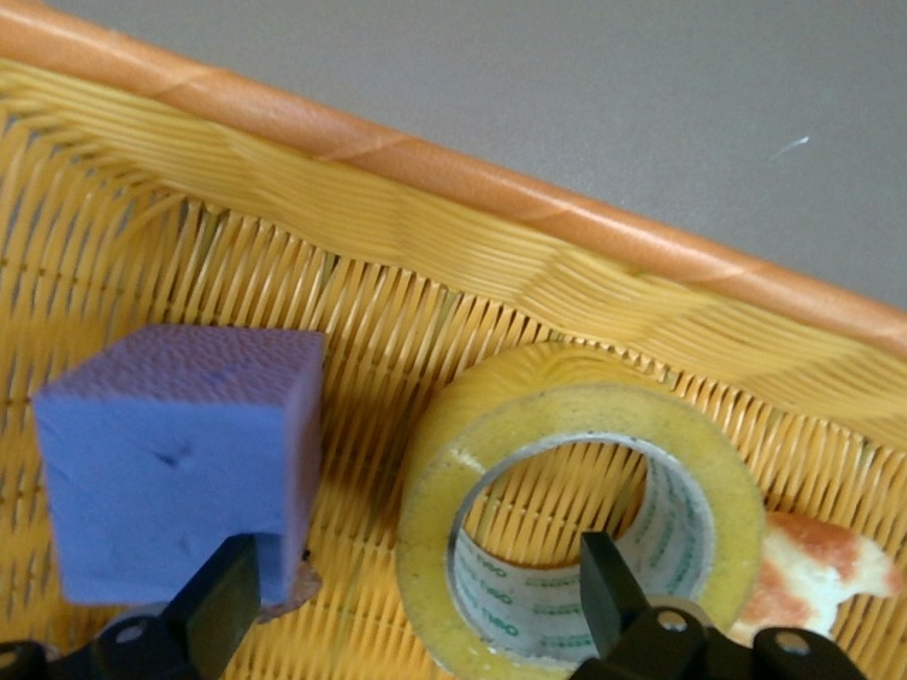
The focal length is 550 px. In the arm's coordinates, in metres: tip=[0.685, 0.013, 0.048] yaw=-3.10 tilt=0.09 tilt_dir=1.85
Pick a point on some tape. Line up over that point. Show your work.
Tape: at (489, 616)
Going straight down, the gripper lands at: (420, 541)
Error right in the image ≈ 0.022 m
Error up in the image ≈ -0.034 m
Image right, in the arm's axes = (cos(yaw), sin(yaw)) = (cos(-3.10), sin(-3.10)) = (-0.999, -0.042)
Image up, in the arm's axes = (-sin(yaw), cos(yaw)) = (0.042, -0.999)
Move = error right * image right + error up * image up = 0.022 * (-0.999, -0.042) + (-0.034) * (0.042, -0.999) = (-0.023, 0.033) m
New position = tip + move = (0.685, 0.013) + (-0.023, 0.033) = (0.662, 0.046) m
Length of the move = sqrt((-0.023)^2 + 0.033^2) = 0.040 m
Already lined up (within 0.02 m)? 0.040 >= 0.02, so no
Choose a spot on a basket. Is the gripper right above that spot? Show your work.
Basket: at (177, 191)
Going straight down, the gripper lands at: (420, 541)
Error right in the image ≈ -0.074 m
Error up in the image ≈ 0.105 m
Image right, in the arm's axes = (cos(yaw), sin(yaw)) = (cos(-3.10), sin(-3.10)) = (-0.999, -0.042)
Image up, in the arm's axes = (-sin(yaw), cos(yaw)) = (0.042, -0.999)
Move = error right * image right + error up * image up = -0.074 * (-0.999, -0.042) + 0.105 * (0.042, -0.999) = (0.078, -0.102) m
New position = tip + move = (0.685, 0.013) + (0.078, -0.102) = (0.763, -0.089) m
Length of the move = sqrt(0.078^2 + (-0.102)^2) = 0.128 m
Lined up (within 0.02 m)? 0.128 >= 0.02, so no
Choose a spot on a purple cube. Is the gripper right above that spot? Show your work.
Purple cube: at (180, 438)
Going straight down, the gripper lands at: (420, 541)
Error right in the image ≈ -0.057 m
Error up in the image ≈ 0.042 m
Image right, in the arm's axes = (cos(yaw), sin(yaw)) = (cos(-3.10), sin(-3.10)) = (-0.999, -0.042)
Image up, in the arm's axes = (-sin(yaw), cos(yaw)) = (0.042, -0.999)
Move = error right * image right + error up * image up = -0.057 * (-0.999, -0.042) + 0.042 * (0.042, -0.999) = (0.059, -0.040) m
New position = tip + move = (0.685, 0.013) + (0.059, -0.040) = (0.744, -0.027) m
Length of the move = sqrt(0.059^2 + (-0.040)^2) = 0.071 m
Lined up (within 0.02 m)? 0.071 >= 0.02, so no
